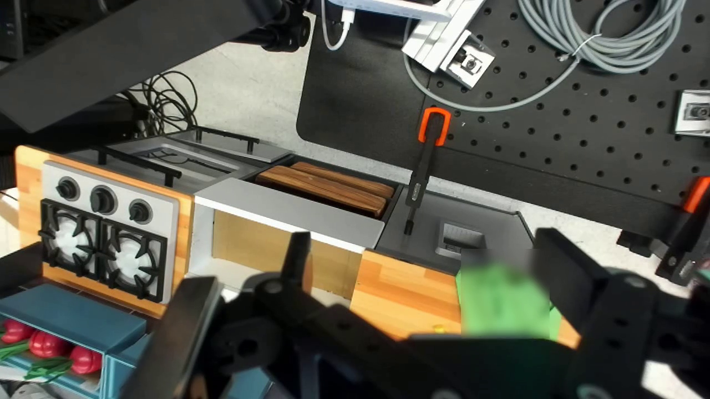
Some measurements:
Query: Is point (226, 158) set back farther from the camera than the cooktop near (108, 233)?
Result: yes
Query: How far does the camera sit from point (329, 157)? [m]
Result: 1.210 m
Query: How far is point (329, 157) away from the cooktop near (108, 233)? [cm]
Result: 62.1 cm
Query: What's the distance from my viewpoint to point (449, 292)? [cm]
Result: 64.6 cm
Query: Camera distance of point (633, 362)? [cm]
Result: 7.9 cm
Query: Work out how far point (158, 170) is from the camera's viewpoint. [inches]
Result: 31.1 in
